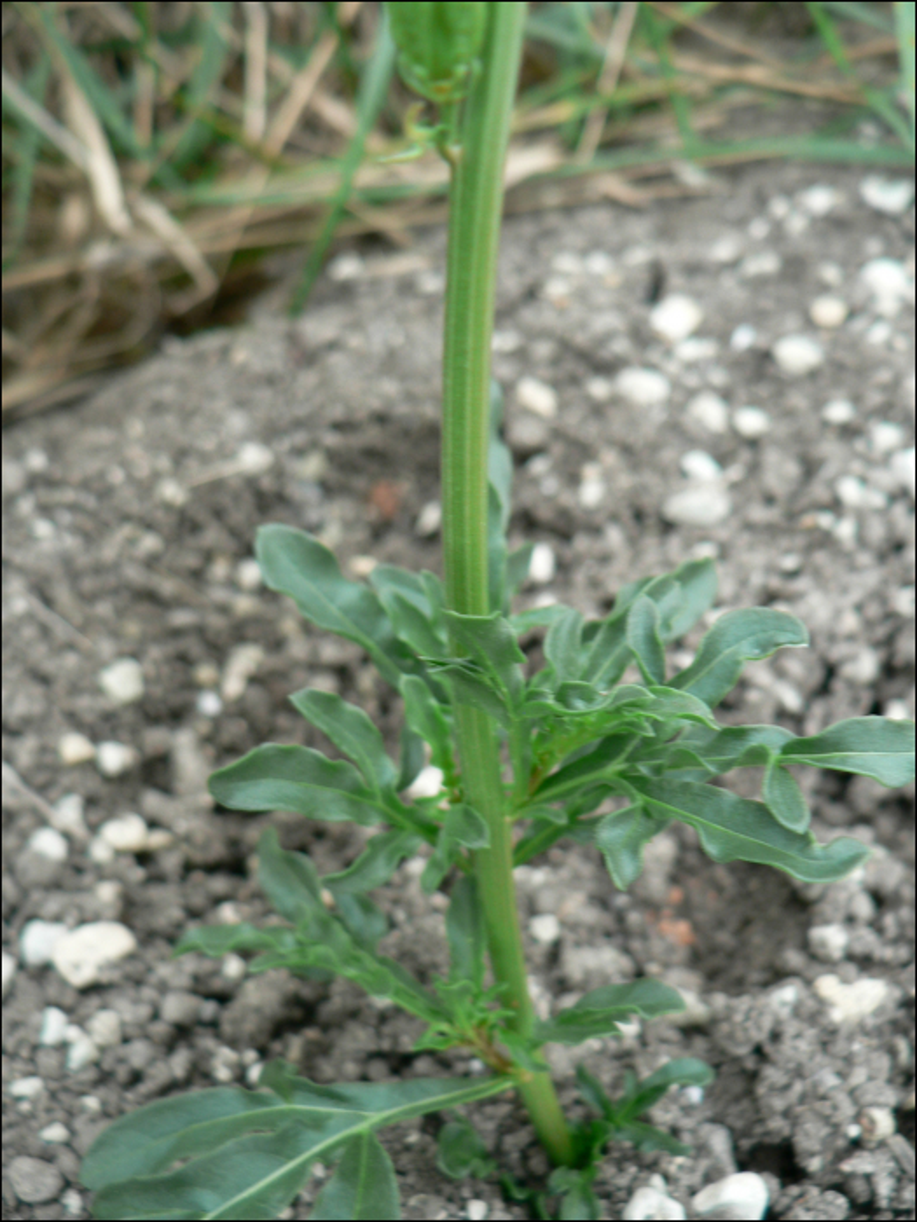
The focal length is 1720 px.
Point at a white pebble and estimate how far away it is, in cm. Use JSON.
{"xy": [91, 950], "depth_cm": 34.9}
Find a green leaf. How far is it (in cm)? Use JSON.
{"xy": [748, 830], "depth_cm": 27.1}
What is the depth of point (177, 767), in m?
0.380
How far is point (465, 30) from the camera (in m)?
0.228
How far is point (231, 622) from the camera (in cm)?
40.1
